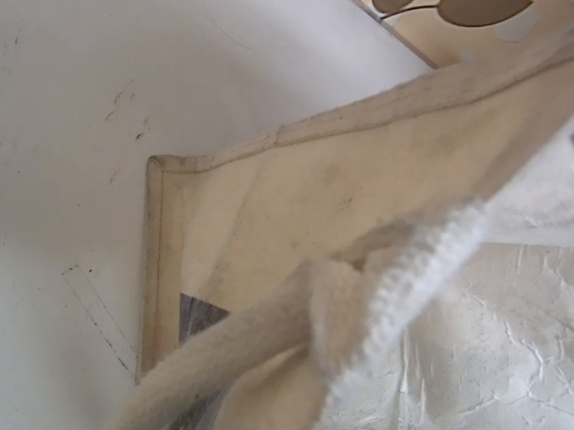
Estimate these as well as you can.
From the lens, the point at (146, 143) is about 32 centimetres away.
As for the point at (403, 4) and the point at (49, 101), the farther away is the point at (403, 4).
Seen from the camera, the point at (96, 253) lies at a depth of 27 centimetres.
